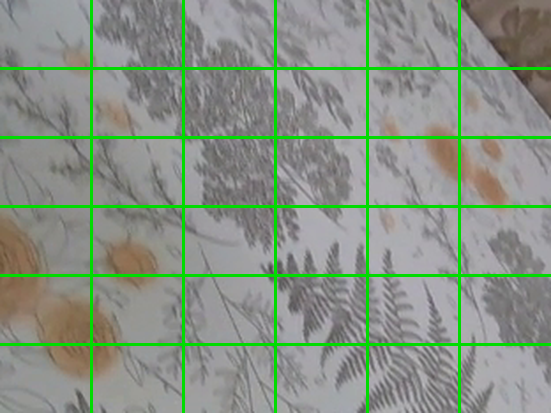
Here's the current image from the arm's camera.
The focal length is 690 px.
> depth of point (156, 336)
10.4 inches.
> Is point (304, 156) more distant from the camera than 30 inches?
No.
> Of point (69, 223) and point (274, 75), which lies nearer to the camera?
Point (69, 223).
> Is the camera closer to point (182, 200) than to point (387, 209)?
Yes.
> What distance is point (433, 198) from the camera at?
16.5 inches.
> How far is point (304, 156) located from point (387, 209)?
2.4 inches.
